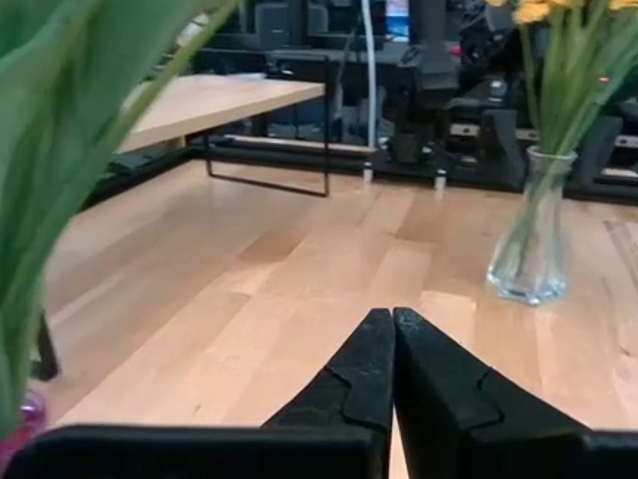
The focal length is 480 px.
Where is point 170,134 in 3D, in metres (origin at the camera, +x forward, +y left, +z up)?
(0.373, 0.115, 0.081)

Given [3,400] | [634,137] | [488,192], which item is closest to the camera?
[3,400]

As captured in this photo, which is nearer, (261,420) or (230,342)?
(261,420)

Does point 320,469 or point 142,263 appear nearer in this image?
point 320,469

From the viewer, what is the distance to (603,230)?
0.55 meters

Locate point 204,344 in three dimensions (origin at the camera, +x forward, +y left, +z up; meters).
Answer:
(0.361, 0.086, -0.079)

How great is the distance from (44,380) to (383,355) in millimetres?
321

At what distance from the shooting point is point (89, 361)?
0.34 m

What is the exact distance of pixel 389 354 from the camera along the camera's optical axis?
3.17 inches

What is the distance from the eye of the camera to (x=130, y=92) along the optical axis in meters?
0.11

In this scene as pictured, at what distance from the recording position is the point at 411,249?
504 millimetres

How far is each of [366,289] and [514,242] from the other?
13.8 centimetres

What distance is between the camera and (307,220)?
58.1 centimetres

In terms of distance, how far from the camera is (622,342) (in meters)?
0.36

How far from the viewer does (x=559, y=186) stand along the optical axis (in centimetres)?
37.9

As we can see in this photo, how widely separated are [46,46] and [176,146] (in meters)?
0.76

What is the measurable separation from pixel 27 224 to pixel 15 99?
3.1 cm

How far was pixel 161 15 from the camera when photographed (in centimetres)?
10.5

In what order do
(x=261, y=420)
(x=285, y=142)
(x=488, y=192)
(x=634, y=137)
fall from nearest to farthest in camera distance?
(x=261, y=420) < (x=634, y=137) < (x=488, y=192) < (x=285, y=142)

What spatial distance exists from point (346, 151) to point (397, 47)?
393 mm

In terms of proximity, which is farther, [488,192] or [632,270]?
[488,192]

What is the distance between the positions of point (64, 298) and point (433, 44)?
521 millimetres

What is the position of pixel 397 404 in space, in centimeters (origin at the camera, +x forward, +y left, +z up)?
(8.5, -1.4, -3.0)
